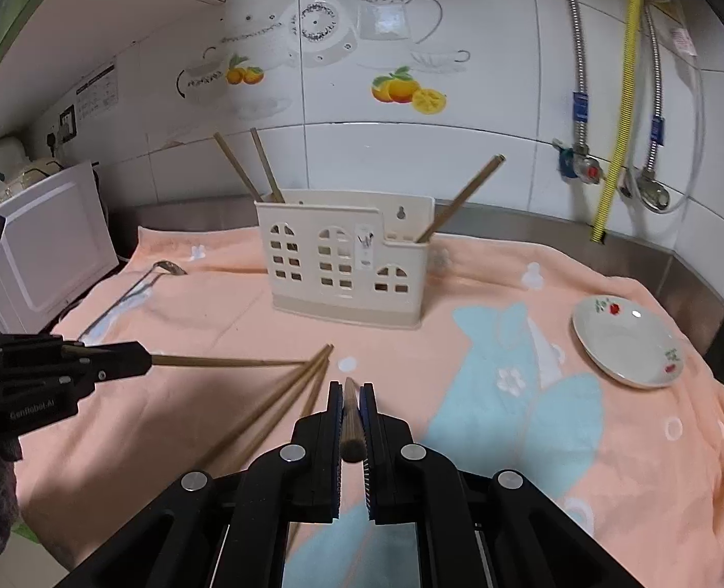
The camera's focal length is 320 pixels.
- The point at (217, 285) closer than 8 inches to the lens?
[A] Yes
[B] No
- [B]
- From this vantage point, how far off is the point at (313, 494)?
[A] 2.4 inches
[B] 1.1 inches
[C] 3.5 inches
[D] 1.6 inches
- [A]
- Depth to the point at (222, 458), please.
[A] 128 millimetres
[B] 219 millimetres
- [B]
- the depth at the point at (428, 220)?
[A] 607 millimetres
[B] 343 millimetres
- [B]
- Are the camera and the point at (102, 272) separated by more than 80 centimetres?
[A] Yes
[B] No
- [B]
